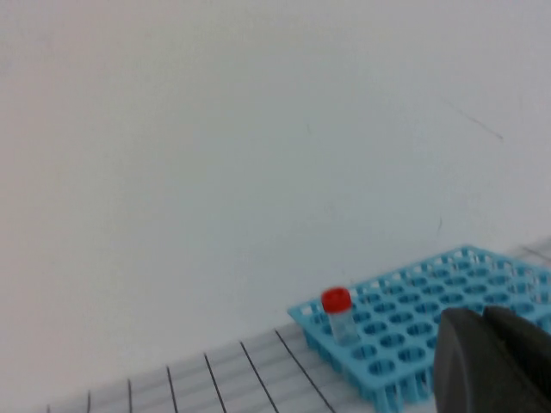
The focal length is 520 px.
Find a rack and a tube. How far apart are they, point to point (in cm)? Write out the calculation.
Rack: pixel (430, 314), depth ≈ 55.2 cm
Tube: pixel (337, 314), depth ≈ 53.3 cm
Offset in the image plane ≈ 9.9 cm
Depth offset = 55.2 - 53.3 = 1.9 cm
Distance = √(offset in the image plane² + depth offset²) = √(9.9² + 1.9²) = 10.1 cm
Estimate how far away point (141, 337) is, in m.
0.643
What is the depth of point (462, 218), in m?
0.759
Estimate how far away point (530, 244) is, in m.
0.777
